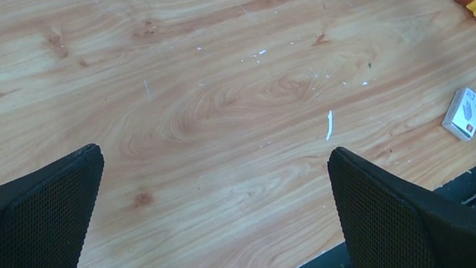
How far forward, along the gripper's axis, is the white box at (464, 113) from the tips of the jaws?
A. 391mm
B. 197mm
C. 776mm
B. 197mm
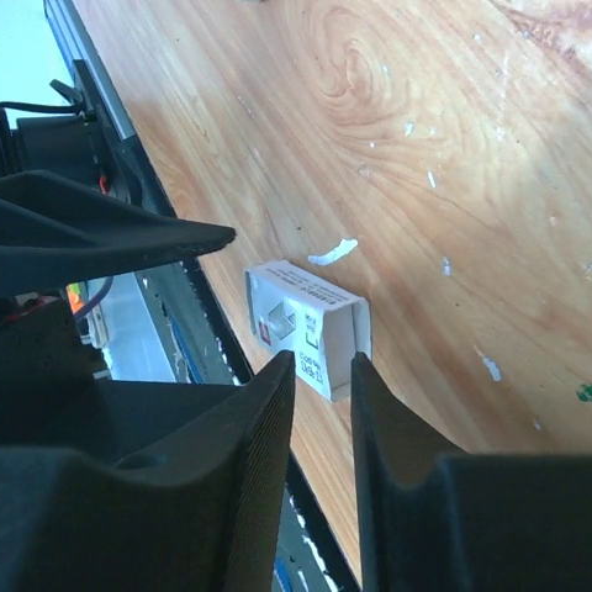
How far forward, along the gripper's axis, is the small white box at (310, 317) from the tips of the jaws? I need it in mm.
17mm.
